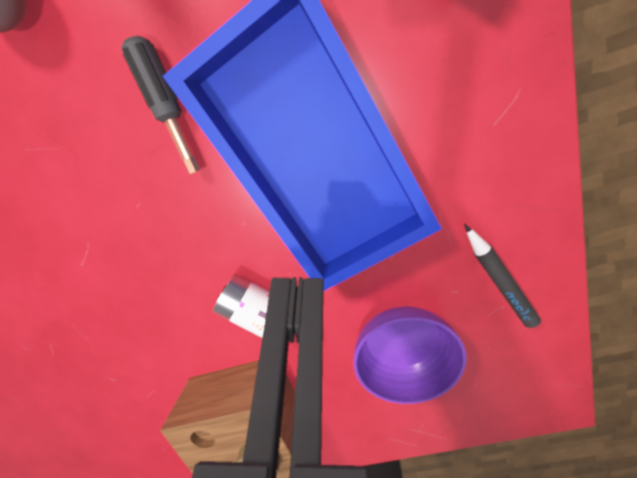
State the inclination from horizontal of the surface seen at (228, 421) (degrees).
1 degree

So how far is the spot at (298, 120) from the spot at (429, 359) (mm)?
220 millimetres

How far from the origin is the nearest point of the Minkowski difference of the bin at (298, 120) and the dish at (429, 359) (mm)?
46 millimetres

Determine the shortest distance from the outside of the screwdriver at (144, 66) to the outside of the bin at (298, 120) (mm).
8 millimetres

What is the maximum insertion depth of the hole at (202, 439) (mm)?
7 millimetres

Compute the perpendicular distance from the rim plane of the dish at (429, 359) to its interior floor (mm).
28 millimetres

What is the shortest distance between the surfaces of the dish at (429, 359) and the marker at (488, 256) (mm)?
45 millimetres

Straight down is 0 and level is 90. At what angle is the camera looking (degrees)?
22 degrees

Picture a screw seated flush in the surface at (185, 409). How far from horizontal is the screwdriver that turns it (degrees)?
0 degrees

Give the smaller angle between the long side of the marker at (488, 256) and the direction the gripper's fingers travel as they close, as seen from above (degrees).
50 degrees

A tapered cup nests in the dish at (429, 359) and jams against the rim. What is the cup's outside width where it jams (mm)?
80 millimetres

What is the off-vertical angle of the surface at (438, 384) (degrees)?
7 degrees

